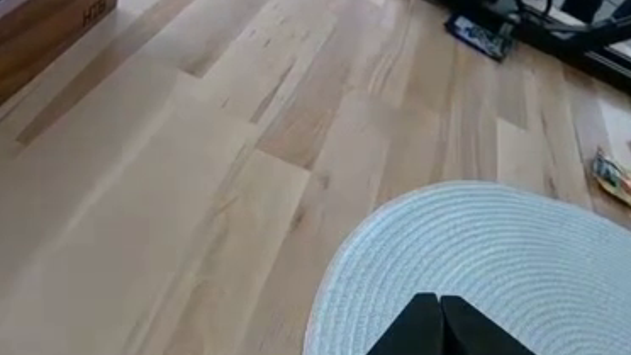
does the point at (545,106) exceed 250 millimetres in distance from the camera
(yes/no)
Yes
Tell me the distance from the viewpoint to the point at (603,45). A rough figure will do.
Approximately 616 millimetres
Quick check: how far is the point at (603,45) from the point at (608,208)? A rough figure will do.
Approximately 274 millimetres
For my depth test, please say which of the point at (116,309) and the point at (608,208) is the farther object.
The point at (608,208)
For the point at (55,240) and the point at (51,338), whose distance to the camera is larger?
The point at (55,240)
Please compute the straight-line distance between the point at (55,240) and the point at (116,309). A rough figure will do.
Approximately 45 millimetres
I want to know how far the point at (111,16) is from the camera. A rough figure will do.
Approximately 403 millimetres
How far are the point at (51,338) and the point at (545,106) from each other? A rough figure will do.
Approximately 472 millimetres
